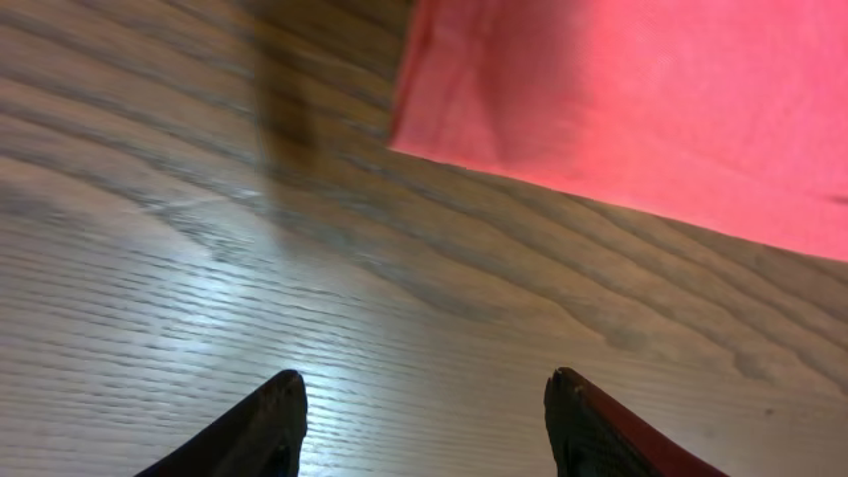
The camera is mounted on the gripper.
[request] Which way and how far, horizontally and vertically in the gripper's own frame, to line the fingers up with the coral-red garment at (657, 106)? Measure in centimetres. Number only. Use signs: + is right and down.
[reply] (8.7, -4.6)
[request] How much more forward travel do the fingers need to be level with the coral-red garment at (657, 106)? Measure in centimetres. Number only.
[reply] 9.4
